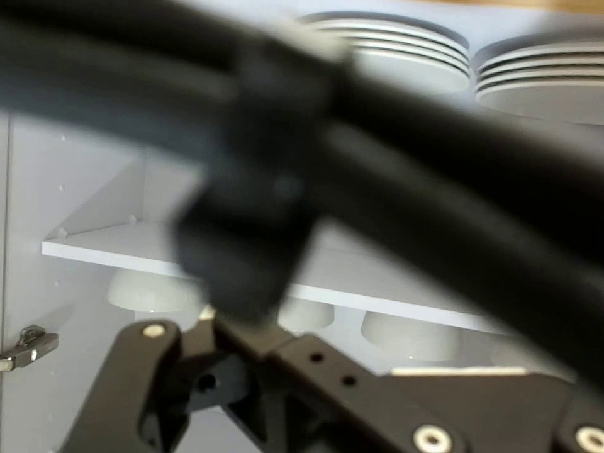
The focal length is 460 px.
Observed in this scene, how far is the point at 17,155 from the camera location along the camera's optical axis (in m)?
0.510

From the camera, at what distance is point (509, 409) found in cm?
8.7

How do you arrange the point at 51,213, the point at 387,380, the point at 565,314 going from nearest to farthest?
1. the point at 565,314
2. the point at 387,380
3. the point at 51,213

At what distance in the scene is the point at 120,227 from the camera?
68.6 centimetres

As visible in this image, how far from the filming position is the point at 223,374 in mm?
116

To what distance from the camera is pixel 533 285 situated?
6.1cm

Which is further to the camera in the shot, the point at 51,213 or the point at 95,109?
the point at 51,213

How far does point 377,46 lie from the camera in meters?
0.445

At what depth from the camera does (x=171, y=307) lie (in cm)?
60.0

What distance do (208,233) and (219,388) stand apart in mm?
59

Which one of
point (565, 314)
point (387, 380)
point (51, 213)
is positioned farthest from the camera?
point (51, 213)

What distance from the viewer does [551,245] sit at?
6.4 centimetres

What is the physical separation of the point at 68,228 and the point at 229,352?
56.7 cm

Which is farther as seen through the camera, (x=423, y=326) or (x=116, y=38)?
(x=423, y=326)

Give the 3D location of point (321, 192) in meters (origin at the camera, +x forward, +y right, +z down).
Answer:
(0.069, 0.003, -0.005)

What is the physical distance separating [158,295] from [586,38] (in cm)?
53.9

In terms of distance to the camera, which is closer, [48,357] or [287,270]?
[287,270]

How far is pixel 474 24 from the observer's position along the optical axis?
0.424 m

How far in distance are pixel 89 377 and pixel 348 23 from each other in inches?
24.17

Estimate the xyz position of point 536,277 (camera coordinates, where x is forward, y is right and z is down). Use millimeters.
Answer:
(61, 32, 7)

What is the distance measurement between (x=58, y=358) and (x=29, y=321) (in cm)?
9.1

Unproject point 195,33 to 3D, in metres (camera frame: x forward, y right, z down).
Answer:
(0.071, -0.016, -0.029)

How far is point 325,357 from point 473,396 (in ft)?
0.100
